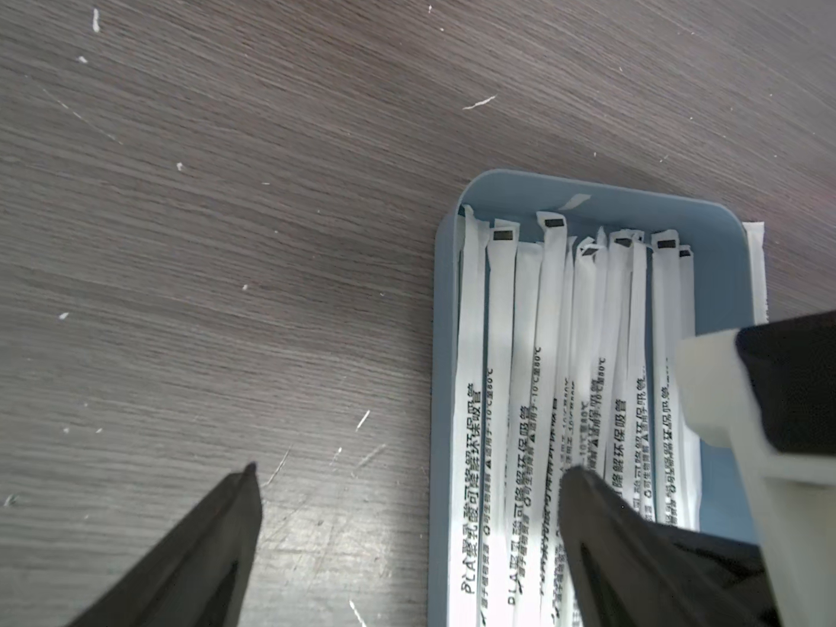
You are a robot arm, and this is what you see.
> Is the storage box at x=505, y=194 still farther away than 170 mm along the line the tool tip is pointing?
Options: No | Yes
No
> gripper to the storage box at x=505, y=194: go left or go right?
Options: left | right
right
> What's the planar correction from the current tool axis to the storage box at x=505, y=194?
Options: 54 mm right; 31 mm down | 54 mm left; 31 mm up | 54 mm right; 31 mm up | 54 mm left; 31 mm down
54 mm right; 31 mm up
